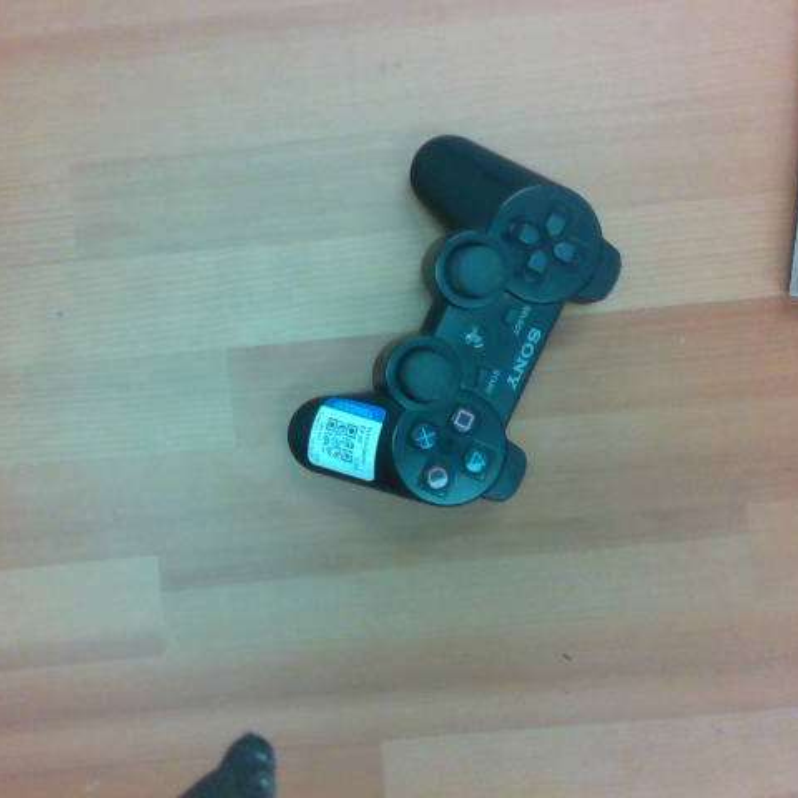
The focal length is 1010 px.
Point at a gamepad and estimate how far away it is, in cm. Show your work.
Location: (521, 250)
Edges: (388, 491), (536, 173)
Apparent size = √((536 - 388)² + (491 - 173)²) = 351 px
Real size ≈ 12.2 cm
Distance = focal length · real size / apparent size = 1010 · 12.2 / 351 = 35.1 cm
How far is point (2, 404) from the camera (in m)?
0.40
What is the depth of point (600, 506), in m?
0.40
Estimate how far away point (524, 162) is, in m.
0.40
